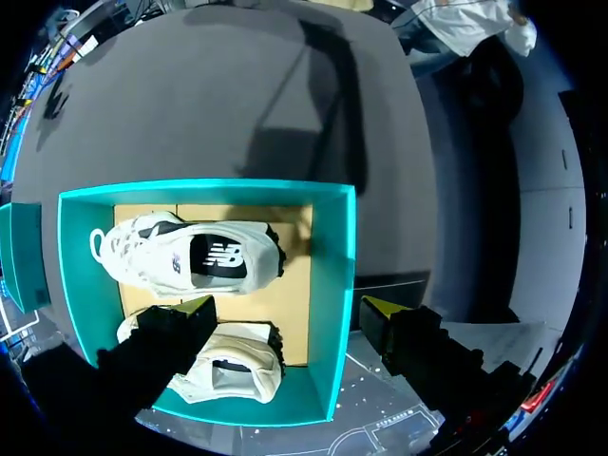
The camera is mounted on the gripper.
**point (164, 302) vs point (128, 251), which is further away**
Point (164, 302)

**Depth reading at point (300, 367)? Don't use digits.**
Thirty centimetres

**Along the viewing direction, how far away is point (385, 100)? Don't use digits.**
Thirty-three centimetres

**Estimate the distance between the camera and point (430, 275). Don't use digits.**
Thirty-five centimetres

